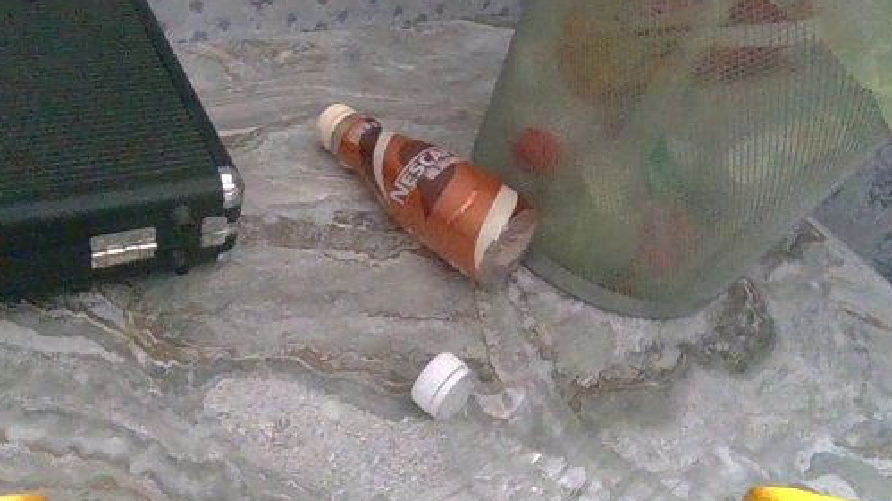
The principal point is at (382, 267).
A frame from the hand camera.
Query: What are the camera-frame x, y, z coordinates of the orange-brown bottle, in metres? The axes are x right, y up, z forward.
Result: (0.048, 0.031, 0.410)
